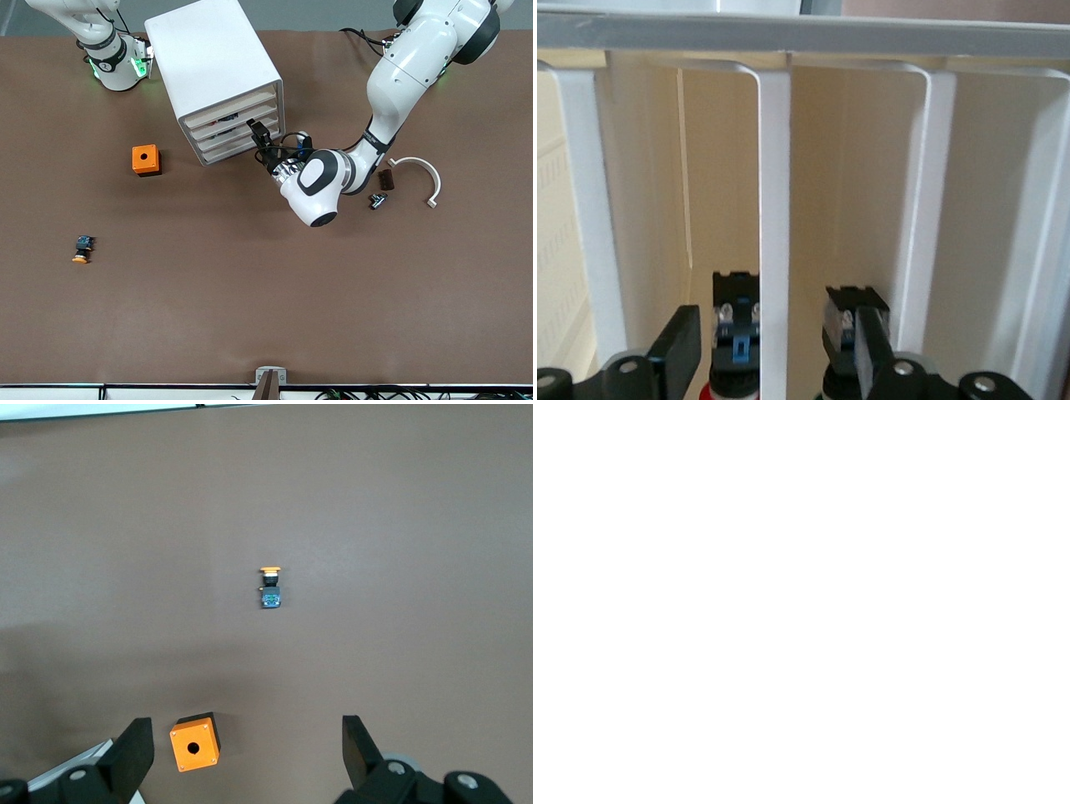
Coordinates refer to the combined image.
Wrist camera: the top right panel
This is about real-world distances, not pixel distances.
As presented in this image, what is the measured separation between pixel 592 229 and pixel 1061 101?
0.201 meters

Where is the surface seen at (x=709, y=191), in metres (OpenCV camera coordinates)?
(-0.110, -0.011, 0.499)

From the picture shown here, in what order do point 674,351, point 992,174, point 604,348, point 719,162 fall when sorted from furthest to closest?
point 719,162, point 992,174, point 604,348, point 674,351

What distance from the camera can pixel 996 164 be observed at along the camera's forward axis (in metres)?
0.231

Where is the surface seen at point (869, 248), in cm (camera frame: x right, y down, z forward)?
(4.0, 2.9, 26.1)

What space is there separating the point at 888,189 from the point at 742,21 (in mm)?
119

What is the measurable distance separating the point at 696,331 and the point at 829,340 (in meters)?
0.121

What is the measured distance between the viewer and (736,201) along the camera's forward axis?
0.511 metres

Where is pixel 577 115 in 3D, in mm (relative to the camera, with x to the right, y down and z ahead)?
(-75, -28, 140)

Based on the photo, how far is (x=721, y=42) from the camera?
0.136 metres

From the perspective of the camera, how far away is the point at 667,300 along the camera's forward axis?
290mm

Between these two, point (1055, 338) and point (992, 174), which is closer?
point (1055, 338)

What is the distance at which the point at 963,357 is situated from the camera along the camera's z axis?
0.279 metres

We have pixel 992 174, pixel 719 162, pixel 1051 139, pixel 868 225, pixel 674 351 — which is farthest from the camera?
pixel 719 162

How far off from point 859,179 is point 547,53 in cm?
18.5

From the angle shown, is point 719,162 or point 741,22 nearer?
point 741,22

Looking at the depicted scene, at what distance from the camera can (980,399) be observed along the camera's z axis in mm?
103

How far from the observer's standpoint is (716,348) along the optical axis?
225mm

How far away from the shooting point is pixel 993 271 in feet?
0.811

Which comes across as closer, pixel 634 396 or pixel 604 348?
pixel 634 396

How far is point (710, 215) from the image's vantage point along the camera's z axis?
509 mm

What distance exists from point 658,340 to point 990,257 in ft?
0.630

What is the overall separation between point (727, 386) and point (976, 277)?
15.9 centimetres
